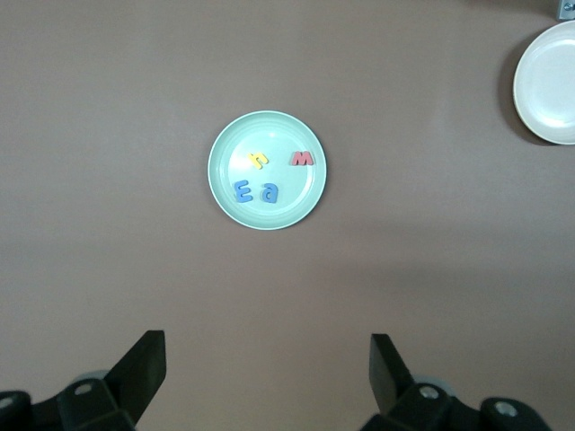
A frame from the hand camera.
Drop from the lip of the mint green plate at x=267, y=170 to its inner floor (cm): 2
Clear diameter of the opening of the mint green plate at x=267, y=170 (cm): 19
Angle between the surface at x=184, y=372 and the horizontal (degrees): 0
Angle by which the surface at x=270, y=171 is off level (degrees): 1
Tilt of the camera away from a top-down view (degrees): 5
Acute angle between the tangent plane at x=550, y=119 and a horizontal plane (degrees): 5
